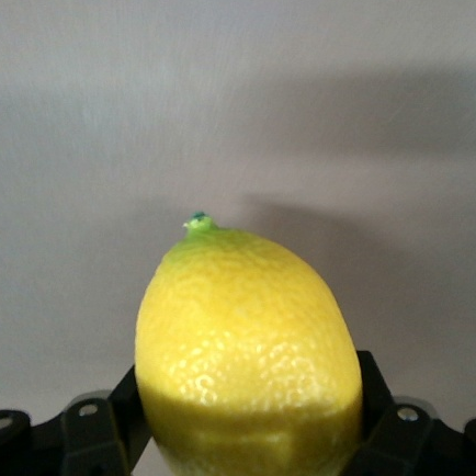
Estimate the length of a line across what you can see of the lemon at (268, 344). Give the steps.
Actual span ≈ 6.1 cm
Edges: (135, 344), (353, 344)
Apparent span = 353 − 135 = 218 px
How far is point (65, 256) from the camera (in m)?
0.177
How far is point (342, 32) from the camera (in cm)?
14.8
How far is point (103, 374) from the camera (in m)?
0.193
